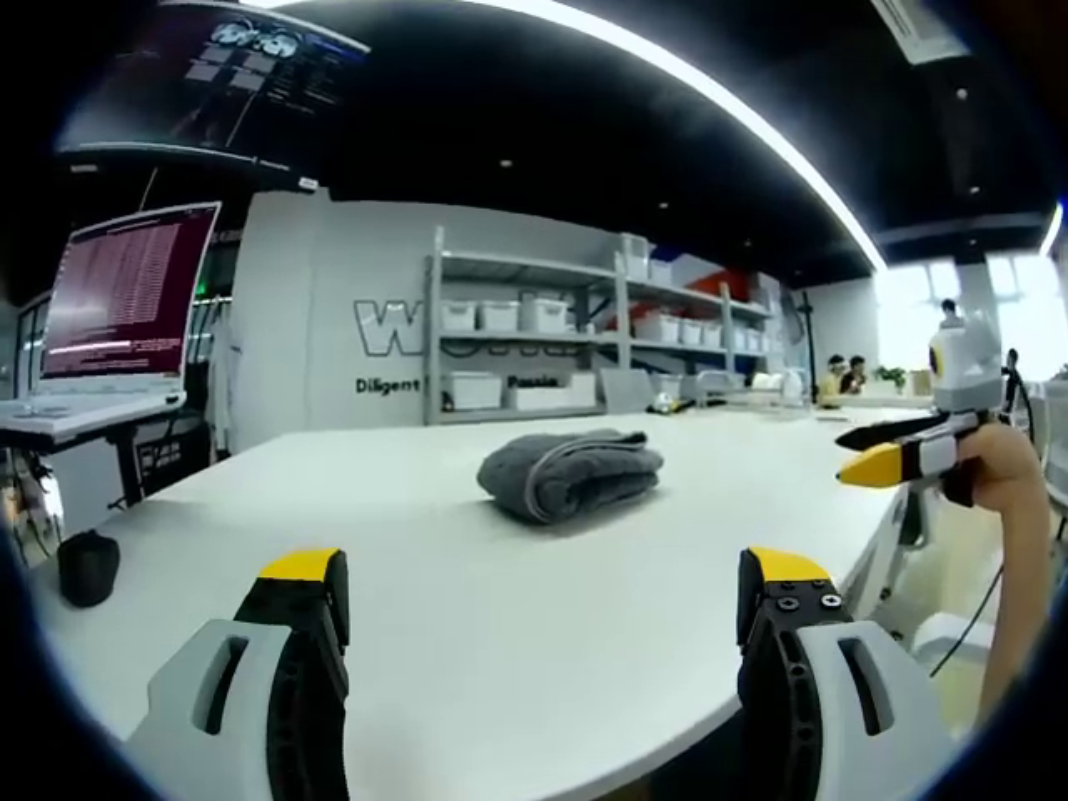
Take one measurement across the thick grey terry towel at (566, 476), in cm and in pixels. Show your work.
Real size ≈ 19.3 cm
Opposite edges: (479, 483), (656, 470)
Apparent size = √((656 − 479)² + (483 − 470)²) = 177 px
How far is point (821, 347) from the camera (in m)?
4.570
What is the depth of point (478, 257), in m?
2.379
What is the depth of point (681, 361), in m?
3.916
